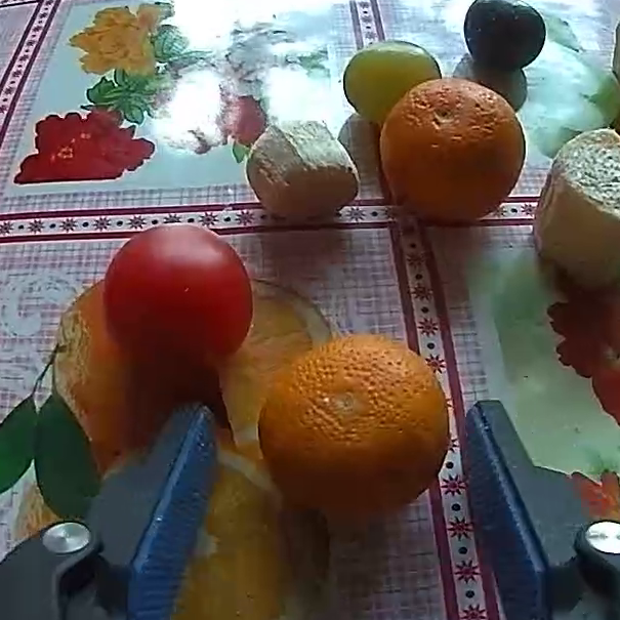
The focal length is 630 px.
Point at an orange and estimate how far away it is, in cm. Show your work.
Pixel: (354, 424)
Endpoints: (260, 435), (449, 418)
Span in the image = √((449 - 260)² + (435 - 418)²) = 190 px
Physical span ≈ 3.3 cm
Depth = focal length · physical span / span in the image = 630 · 3.3 / 190 = 10.9 cm
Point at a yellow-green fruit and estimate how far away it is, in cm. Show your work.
Pixel: (391, 76)
Endpoints: (350, 104), (420, 47)
Span in the image = √((420 - 350)² + (104 - 47)²) = 90 px
Physical span ≈ 2.6 cm
Depth = focal length · physical span / span in the image = 630 · 2.6 / 90 = 18.2 cm
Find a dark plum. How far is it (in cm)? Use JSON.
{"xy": [504, 30], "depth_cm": 18.9}
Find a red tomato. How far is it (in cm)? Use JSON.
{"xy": [176, 291], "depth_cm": 11.8}
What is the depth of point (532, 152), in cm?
18.1
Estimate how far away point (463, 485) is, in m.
0.12
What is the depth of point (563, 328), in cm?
14.6
